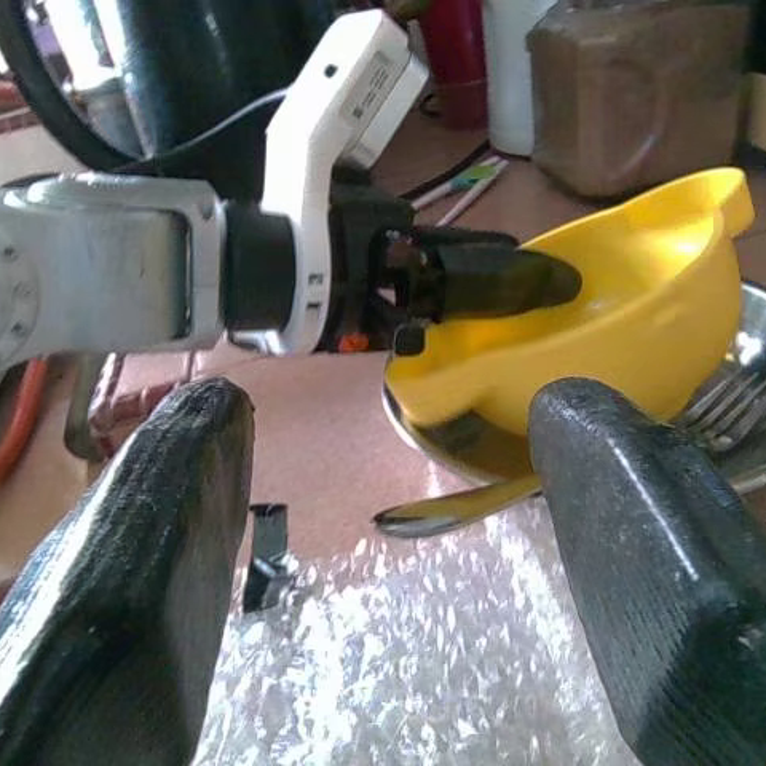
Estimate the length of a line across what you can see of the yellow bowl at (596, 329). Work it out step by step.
True span ≈ 12.7 cm
Endpoints: (402, 409), (737, 272)
Span in the image = √((737 − 402)² + (409 − 272)²) = 362 px
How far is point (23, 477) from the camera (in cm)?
49.4
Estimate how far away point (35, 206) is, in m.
0.19
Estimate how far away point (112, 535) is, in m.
0.06
